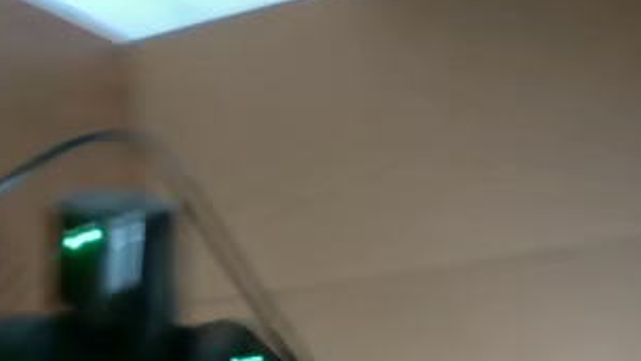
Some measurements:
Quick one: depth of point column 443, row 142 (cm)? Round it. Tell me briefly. The scene depth at point column 443, row 142 is 99 cm.
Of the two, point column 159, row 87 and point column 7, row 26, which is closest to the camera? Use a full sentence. Measured from the camera, the closer of point column 159, row 87 and point column 7, row 26 is point column 7, row 26.
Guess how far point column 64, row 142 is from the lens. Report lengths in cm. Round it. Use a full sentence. The z-distance from the camera to point column 64, row 142 is 76 cm.
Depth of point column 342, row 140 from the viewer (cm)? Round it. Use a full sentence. Seen from the camera, point column 342, row 140 lies at a depth of 101 cm.
